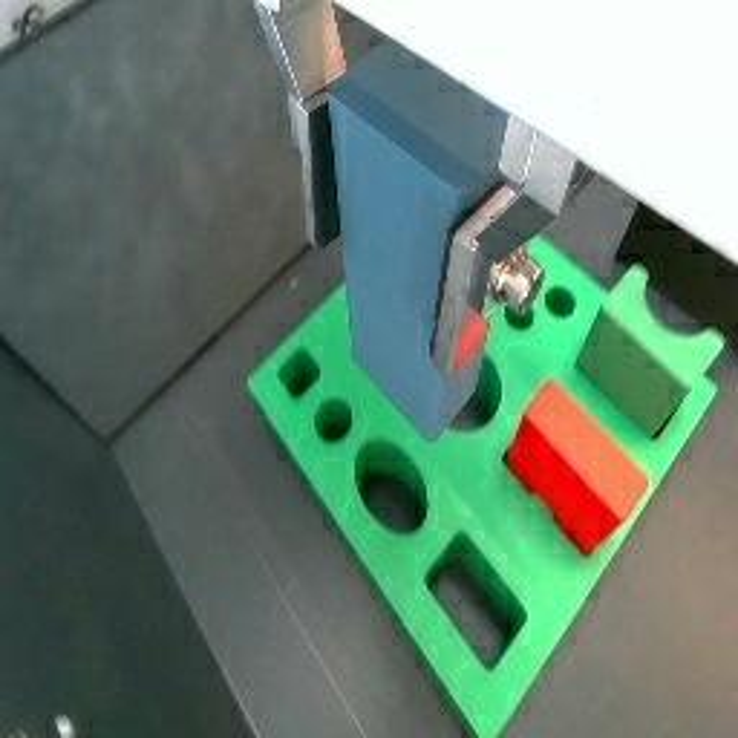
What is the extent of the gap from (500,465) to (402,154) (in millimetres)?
205

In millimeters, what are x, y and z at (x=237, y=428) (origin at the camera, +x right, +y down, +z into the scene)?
(-101, 35, 374)

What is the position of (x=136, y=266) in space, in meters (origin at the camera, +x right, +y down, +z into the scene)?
(-0.186, -0.066, 0.373)

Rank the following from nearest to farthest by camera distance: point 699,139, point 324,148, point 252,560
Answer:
point 699,139 < point 324,148 < point 252,560

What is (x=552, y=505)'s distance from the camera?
26.8 centimetres

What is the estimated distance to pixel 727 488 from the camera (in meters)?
0.317

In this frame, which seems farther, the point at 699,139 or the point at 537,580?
the point at 537,580

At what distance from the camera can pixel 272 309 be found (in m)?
0.418

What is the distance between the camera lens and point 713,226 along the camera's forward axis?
0.202 feet

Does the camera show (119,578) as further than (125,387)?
No

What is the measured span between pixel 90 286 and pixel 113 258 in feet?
0.081

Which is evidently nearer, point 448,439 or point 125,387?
point 448,439

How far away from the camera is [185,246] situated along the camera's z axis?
0.389 meters

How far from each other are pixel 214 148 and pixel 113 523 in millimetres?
242

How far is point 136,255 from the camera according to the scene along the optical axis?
0.372 m

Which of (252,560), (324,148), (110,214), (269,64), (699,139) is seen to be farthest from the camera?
(269,64)

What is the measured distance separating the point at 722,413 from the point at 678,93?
0.368 meters

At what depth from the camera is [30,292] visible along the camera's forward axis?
13.48 inches

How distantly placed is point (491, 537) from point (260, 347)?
232 mm

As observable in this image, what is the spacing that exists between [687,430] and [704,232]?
27.8 centimetres

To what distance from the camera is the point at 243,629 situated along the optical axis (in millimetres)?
313

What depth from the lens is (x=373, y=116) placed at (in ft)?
0.422

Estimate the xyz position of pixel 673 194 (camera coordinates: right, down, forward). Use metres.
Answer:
(0.044, -0.019, 0.063)
